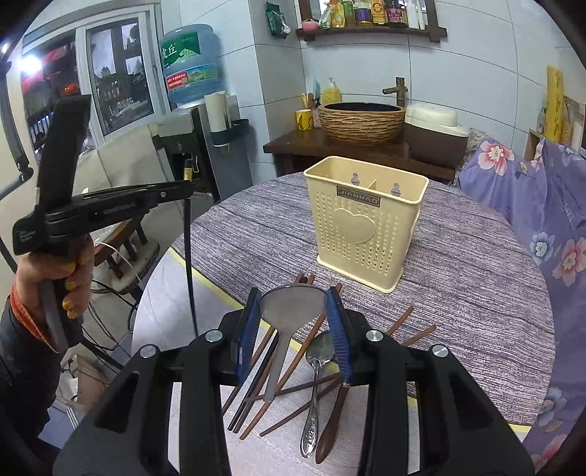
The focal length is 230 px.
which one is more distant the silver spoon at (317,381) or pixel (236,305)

pixel (236,305)

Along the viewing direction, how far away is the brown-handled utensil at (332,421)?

172mm

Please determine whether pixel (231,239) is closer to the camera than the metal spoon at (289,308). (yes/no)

no

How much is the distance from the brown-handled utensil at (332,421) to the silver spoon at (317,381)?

51mm

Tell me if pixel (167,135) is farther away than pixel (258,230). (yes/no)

yes

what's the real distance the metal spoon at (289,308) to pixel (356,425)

180mm

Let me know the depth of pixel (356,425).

166mm

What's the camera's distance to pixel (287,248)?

396mm

